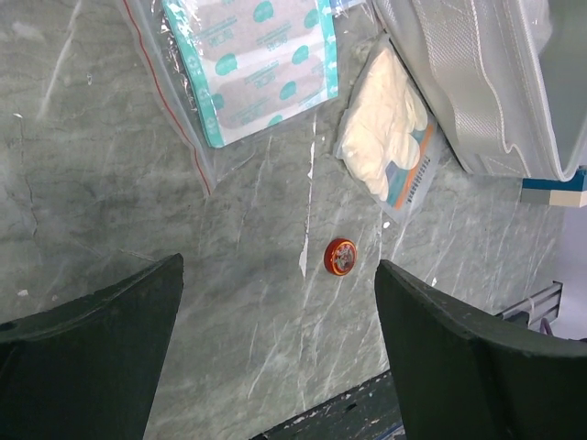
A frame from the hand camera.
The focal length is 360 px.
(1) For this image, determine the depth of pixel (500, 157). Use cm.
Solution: approximately 29.7 centimetres
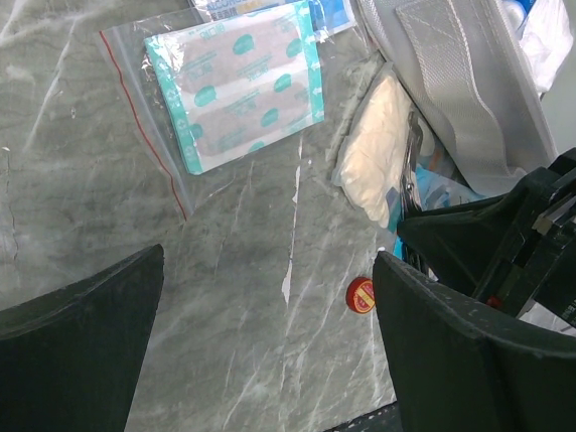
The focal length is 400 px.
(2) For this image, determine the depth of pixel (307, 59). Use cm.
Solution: approximately 21.2 centimetres
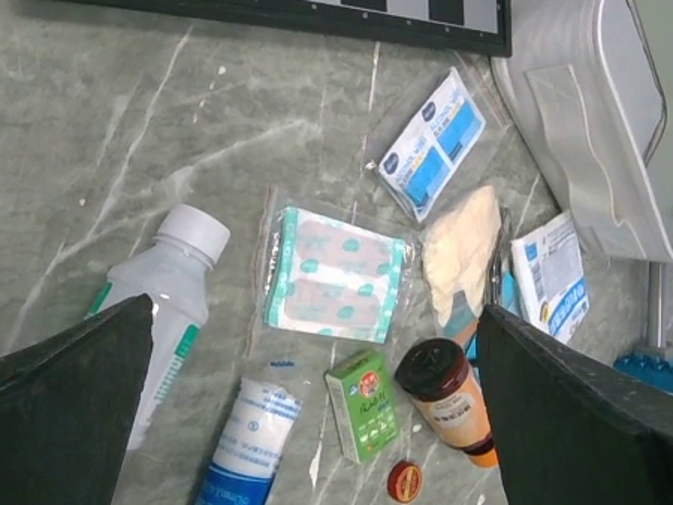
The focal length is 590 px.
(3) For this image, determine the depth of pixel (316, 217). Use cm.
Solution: approximately 32.7 centimetres
